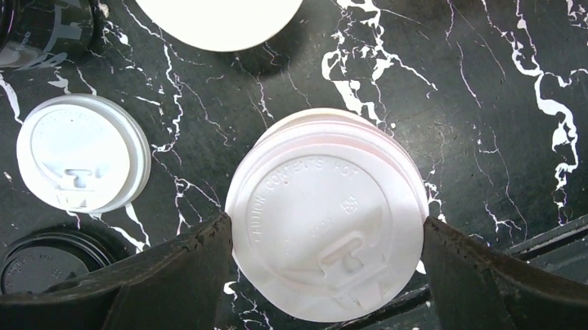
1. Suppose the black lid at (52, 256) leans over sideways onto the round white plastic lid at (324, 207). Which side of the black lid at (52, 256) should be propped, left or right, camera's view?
right
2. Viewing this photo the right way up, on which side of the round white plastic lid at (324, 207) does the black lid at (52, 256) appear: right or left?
left
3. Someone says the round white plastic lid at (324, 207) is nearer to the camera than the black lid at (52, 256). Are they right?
yes
